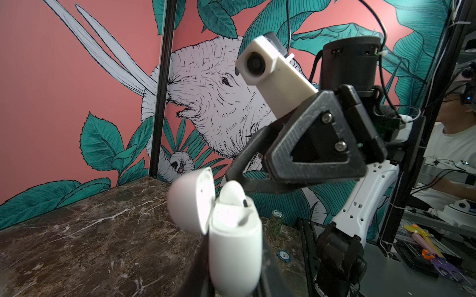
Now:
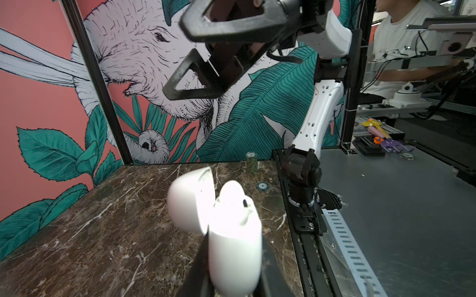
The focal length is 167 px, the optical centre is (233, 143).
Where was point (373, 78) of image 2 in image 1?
[429, 182]
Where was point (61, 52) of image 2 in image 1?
[145, 69]
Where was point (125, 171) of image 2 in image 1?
[148, 182]
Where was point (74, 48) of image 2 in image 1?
[155, 69]
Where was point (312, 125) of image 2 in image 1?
[358, 206]
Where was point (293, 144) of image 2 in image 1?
[334, 222]
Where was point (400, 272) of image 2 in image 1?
out of view
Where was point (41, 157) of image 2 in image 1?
[92, 142]
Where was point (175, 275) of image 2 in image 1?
out of view
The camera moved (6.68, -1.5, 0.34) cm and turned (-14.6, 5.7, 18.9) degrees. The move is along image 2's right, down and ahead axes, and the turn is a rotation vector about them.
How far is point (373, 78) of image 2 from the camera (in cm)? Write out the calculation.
Same point in image 1: (429, 182)
Lens distortion: small
With the camera's turn undone = (429, 182) rotated by (14.6, -5.7, -18.9) degrees = (392, 81)
Parallax in x = 392 - 373 = 19 px
Pixels from centre = 392 - 233 = 159 px
Depth = (focal length * move right - pixels from centre * move ahead) / parallax = (167 * 6.68 - 159 * 0.34) / 19 = (1115.56 - 54.06) / 19 = 1061.5 / 19 = 55.9 cm
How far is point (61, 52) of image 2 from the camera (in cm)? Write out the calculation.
Same point in image 1: (145, 69)
Lens distortion: small, but non-square pixels can throw off triangulation
Depth by eye ~ 60.5 cm
